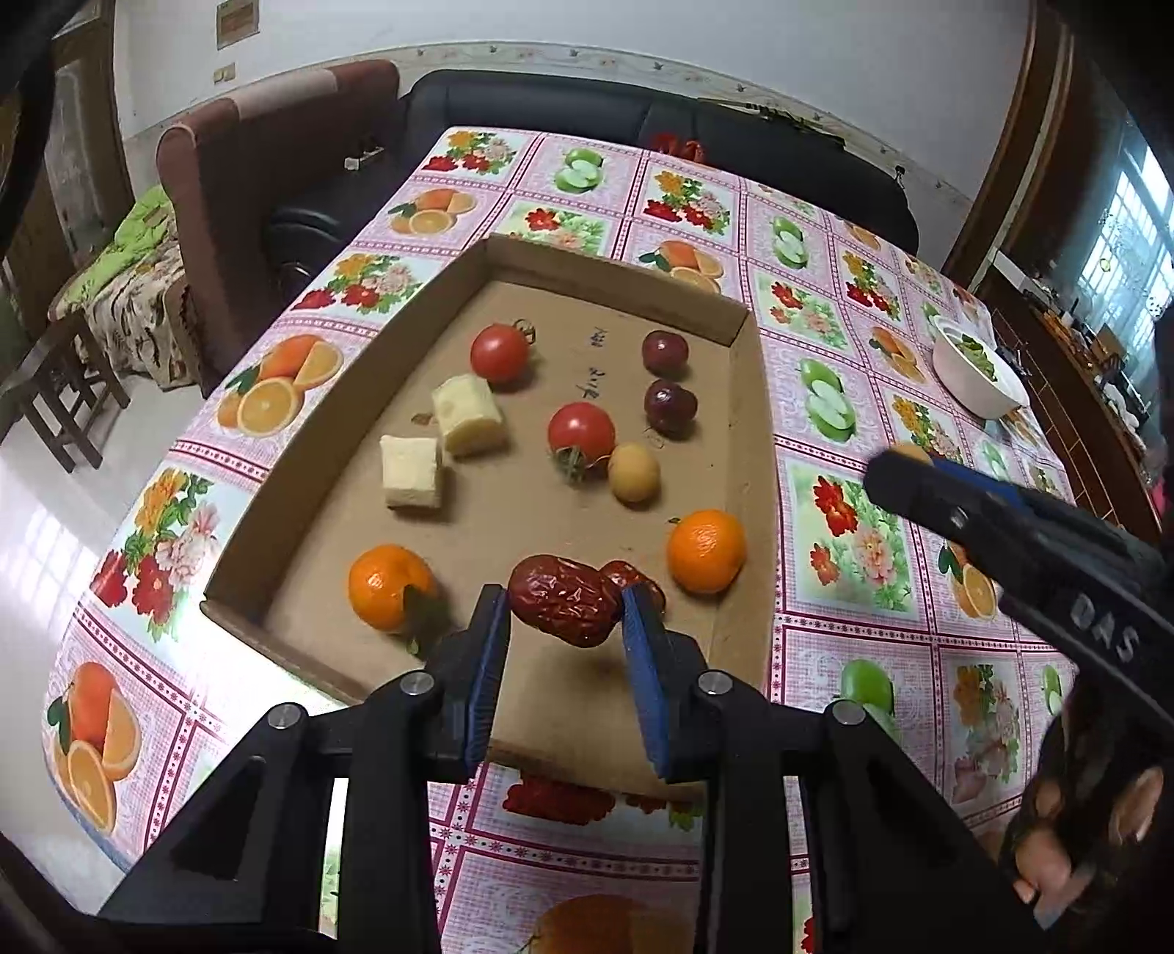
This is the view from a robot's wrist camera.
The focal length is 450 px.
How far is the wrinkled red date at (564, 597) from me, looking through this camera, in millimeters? 114 millimeters
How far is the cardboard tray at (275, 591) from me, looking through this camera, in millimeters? 166 millimeters
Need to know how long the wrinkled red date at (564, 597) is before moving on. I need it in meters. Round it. 0.03 meters
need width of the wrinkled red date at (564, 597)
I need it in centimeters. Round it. 2 centimeters
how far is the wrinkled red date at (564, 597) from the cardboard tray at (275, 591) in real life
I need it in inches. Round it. 5 inches
